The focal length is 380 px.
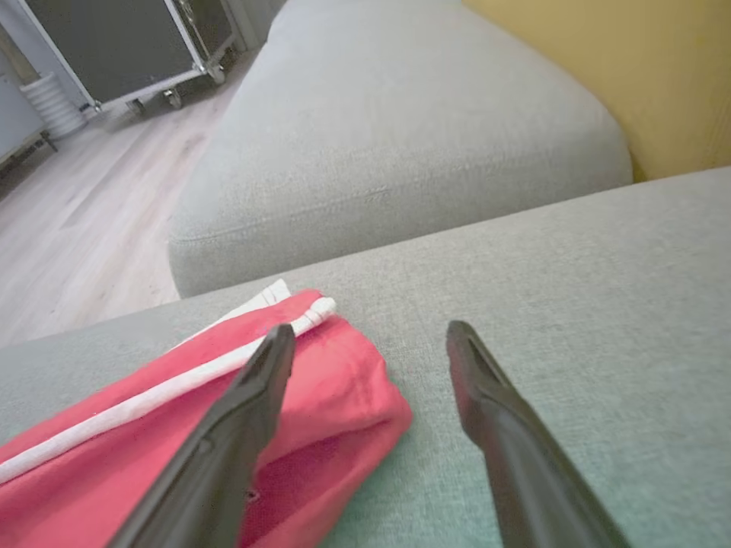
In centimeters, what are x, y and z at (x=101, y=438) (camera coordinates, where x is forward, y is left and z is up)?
(16.2, 12.0, -7.4)

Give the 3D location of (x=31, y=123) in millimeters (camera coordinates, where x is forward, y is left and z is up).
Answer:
(2215, 1981, 895)

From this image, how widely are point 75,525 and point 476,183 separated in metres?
0.392

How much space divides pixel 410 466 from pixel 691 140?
0.428m

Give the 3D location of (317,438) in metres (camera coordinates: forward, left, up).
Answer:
(0.136, 0.018, -0.062)

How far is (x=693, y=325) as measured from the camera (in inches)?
6.50

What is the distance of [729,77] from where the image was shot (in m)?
0.318

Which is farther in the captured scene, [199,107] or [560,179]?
[199,107]

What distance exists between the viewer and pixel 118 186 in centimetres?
162.2

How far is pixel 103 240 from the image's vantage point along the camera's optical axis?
4.190 ft

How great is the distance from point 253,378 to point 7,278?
1719 millimetres

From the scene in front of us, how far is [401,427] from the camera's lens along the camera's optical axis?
149 mm

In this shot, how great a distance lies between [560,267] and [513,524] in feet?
0.593

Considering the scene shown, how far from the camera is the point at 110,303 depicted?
99.3cm

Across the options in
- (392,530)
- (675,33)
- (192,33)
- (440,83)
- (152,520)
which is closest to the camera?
(152,520)

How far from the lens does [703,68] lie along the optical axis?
33.1 centimetres

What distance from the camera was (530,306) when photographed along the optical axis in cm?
19.5

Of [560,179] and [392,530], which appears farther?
[560,179]

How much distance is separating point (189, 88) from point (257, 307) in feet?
9.087

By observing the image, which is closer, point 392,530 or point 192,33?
point 392,530

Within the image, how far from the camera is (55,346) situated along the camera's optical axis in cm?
29.2

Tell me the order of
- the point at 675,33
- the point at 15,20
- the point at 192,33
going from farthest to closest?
1. the point at 15,20
2. the point at 192,33
3. the point at 675,33

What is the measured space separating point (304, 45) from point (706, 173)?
798mm
